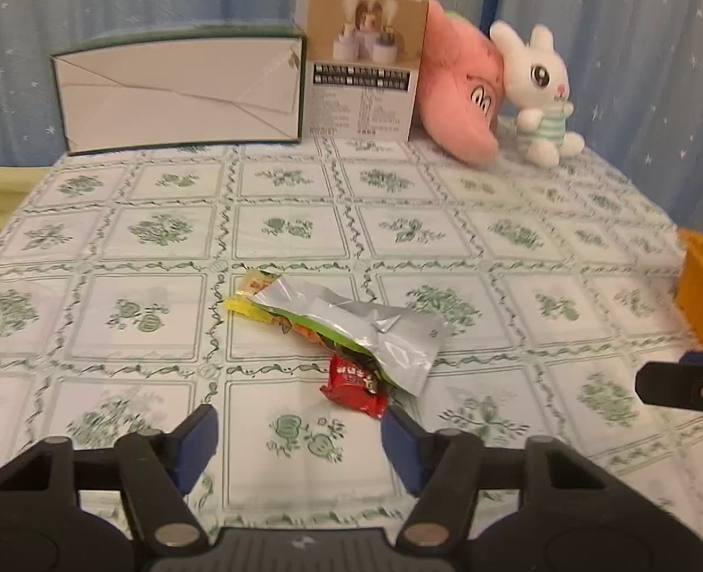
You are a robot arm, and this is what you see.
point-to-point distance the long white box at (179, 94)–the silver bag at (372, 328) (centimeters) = 34
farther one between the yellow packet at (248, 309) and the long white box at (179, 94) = long white box
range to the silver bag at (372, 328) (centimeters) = 24
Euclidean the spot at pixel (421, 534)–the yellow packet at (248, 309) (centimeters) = 22
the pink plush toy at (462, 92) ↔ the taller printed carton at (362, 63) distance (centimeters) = 13
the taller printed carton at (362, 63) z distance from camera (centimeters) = 44
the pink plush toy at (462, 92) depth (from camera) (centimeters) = 48
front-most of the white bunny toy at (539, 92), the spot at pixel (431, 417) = spot at pixel (431, 417)
